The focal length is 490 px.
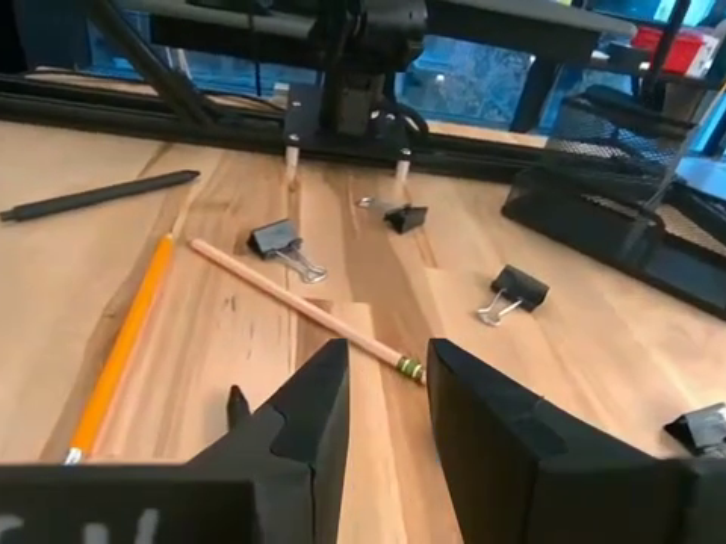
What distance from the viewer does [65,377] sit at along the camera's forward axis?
21.7 centimetres

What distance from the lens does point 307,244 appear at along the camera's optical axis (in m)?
0.345

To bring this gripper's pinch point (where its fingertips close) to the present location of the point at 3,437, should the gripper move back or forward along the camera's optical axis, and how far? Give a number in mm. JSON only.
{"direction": "forward", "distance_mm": 78}

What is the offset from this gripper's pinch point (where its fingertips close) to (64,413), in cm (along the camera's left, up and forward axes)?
(13.3, -4.1, 9.2)

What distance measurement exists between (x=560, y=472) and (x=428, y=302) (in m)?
0.260

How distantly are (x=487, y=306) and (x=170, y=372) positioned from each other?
7.74 inches

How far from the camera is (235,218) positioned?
35.7 cm

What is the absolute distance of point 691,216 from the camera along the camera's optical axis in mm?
505

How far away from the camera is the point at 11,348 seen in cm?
22.4

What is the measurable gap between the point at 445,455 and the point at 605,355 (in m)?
0.247

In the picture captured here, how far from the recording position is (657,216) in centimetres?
38.8

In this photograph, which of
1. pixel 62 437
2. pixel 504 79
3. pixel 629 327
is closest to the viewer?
pixel 62 437

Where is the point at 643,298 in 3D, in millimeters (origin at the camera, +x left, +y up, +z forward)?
(-205, -19, 364)

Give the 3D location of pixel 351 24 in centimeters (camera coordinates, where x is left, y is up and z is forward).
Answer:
(1.0, 20.7, 40.9)

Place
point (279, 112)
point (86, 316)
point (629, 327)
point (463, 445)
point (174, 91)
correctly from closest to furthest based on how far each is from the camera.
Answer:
1. point (463, 445)
2. point (86, 316)
3. point (629, 327)
4. point (174, 91)
5. point (279, 112)

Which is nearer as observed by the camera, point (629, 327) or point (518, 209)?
point (629, 327)

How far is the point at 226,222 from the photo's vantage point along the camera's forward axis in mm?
351

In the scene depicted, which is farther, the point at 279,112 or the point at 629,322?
the point at 279,112

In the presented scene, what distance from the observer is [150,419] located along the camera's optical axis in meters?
0.207

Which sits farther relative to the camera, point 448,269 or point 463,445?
point 448,269

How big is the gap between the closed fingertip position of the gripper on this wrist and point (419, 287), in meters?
0.217

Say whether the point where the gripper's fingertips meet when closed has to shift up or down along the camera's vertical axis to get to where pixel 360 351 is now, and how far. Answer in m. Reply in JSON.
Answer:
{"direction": "down", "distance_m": 0.024}

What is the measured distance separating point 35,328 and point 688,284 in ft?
1.417

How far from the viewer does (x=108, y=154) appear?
406mm

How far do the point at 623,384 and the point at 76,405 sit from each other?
0.280 metres

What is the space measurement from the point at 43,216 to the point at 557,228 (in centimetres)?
38.7

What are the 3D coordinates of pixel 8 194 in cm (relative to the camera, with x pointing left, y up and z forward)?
(24.5, 5.4, 33.0)
